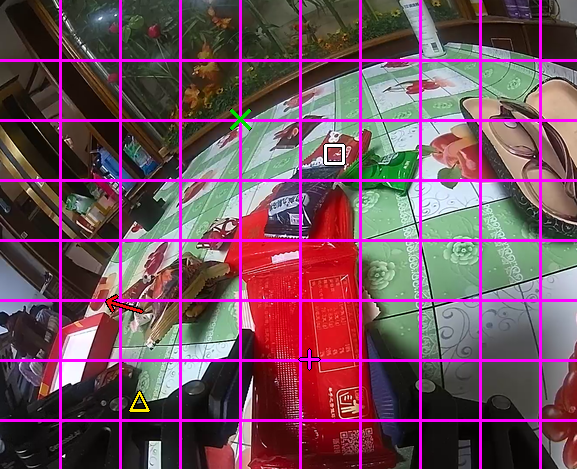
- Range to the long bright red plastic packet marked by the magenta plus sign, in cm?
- 10.7 centimeters
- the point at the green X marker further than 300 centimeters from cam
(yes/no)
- No
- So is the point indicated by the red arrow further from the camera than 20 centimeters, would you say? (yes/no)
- Yes
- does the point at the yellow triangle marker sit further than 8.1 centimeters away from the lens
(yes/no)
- Yes
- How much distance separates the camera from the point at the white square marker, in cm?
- 23.4 centimeters
